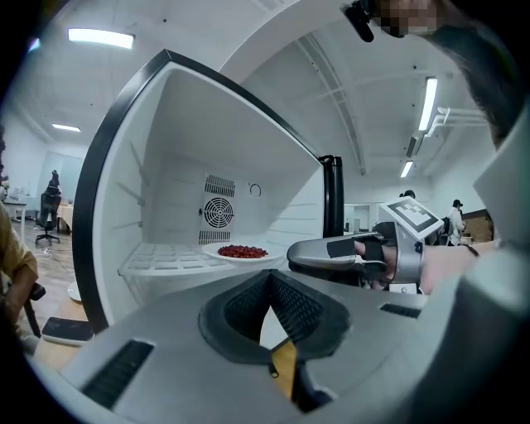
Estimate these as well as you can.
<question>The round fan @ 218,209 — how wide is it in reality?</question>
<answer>approximately 8.0 cm</answer>
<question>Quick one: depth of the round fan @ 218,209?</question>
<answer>approximately 32.2 cm</answer>
